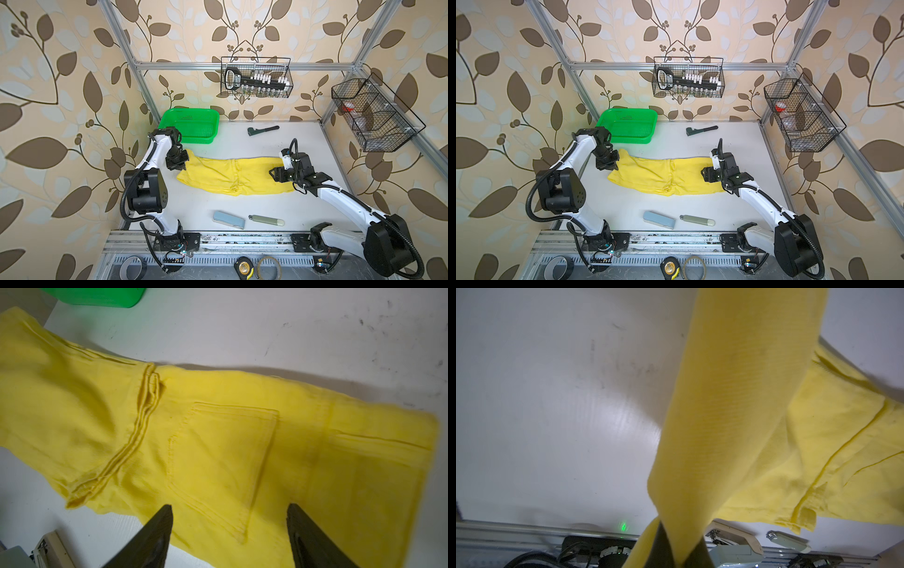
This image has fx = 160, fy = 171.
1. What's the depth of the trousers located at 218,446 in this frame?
0.181 meters
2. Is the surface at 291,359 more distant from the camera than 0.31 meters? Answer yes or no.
no
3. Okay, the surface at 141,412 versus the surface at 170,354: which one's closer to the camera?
the surface at 141,412
